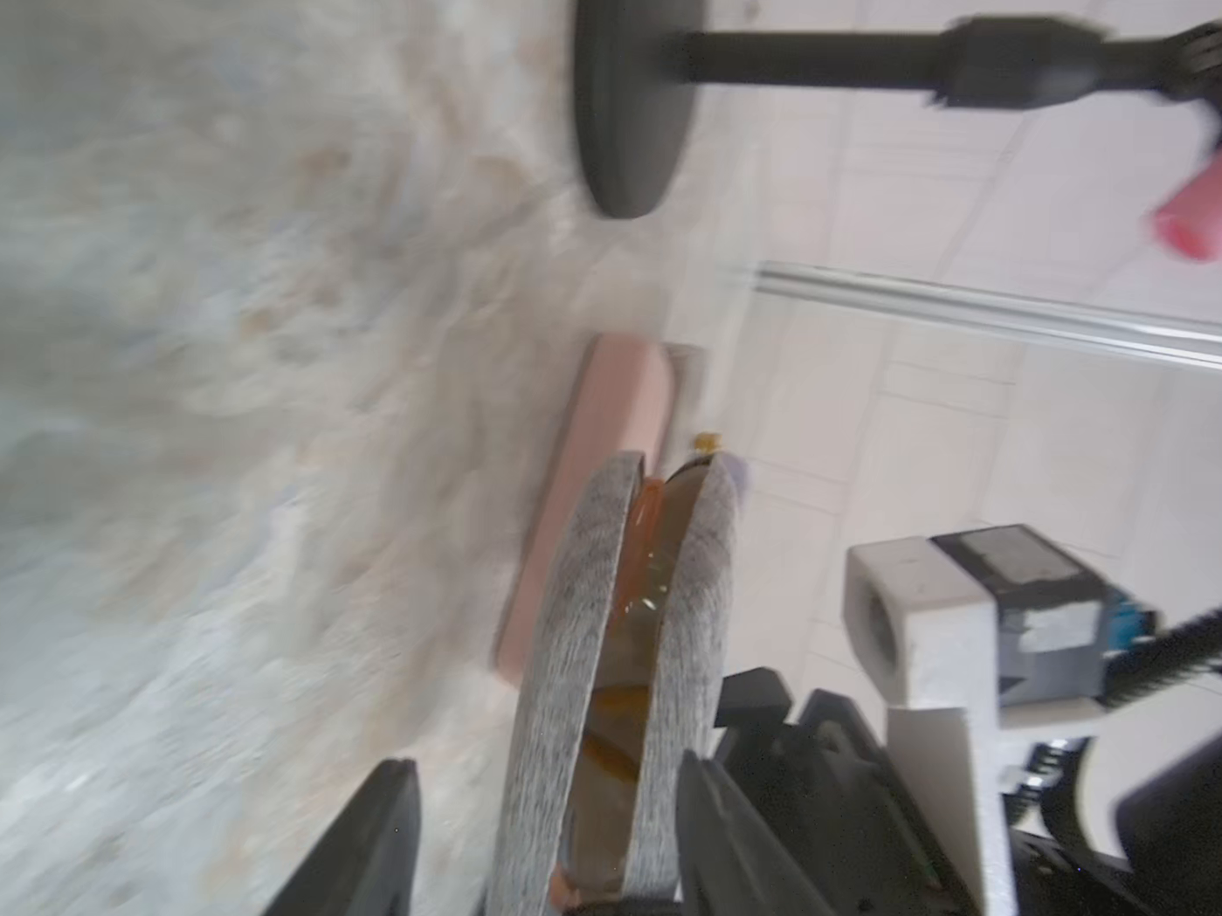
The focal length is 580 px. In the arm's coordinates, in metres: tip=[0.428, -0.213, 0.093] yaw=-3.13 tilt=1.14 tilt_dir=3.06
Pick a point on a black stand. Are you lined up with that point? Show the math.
Black stand: pixel (1004, 62)
Where the gripper would land, going straight down: (213, 618)
Gap right in the picture: about 0.204 m
Gap up in the picture: about 0.093 m
Picture right, in the arm's axes = (cos(yaw), sin(yaw)) = (cos(-3.13), sin(-3.13)) = (-1.000, -0.012)
Picture up, in the arm's axes = (-sin(yaw), cos(yaw)) = (0.012, -1.000)
Move = gap right * picture right + gap up * picture up = 0.204 * (-1.000, -0.012) + 0.093 * (0.012, -1.000) = (-0.203, -0.095) m
Target = tip + move = (0.428, -0.213) + (-0.203, -0.095) = (0.225, -0.308) m
Length of the move = sqrt((-0.203)^2 + (-0.095)^2) = 0.224 m
Lined up (within 0.02 m)? 0.224 >= 0.02, so no
